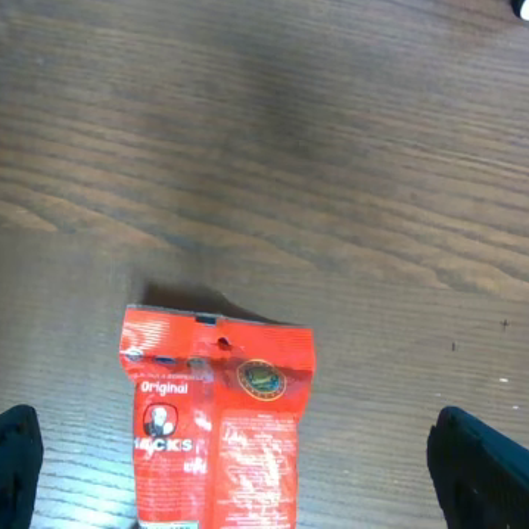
The left/right displacement of the red snack packet at (220, 369) relative to the tool tip is 6 millimeters to the left.
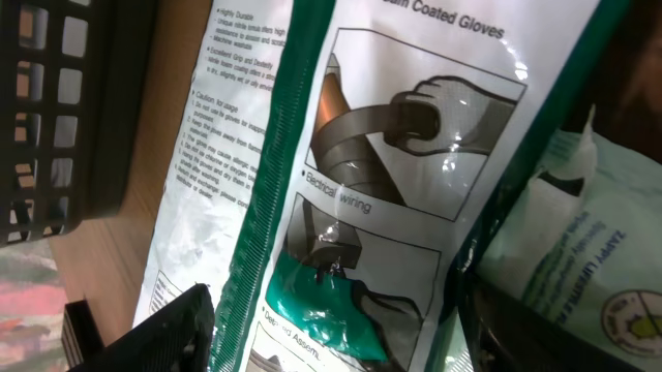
The left/right displacement of the packet at (321, 226) relative to the tool tip is 2 millimeters to the left.
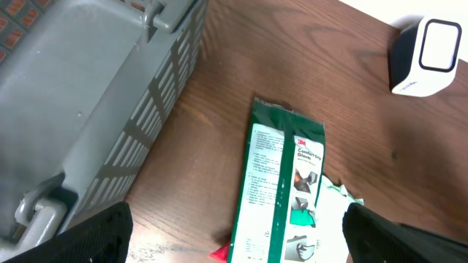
The left/right displacement of the packet at (273, 238) relative to the tool tip is 53 millimeters to the right.
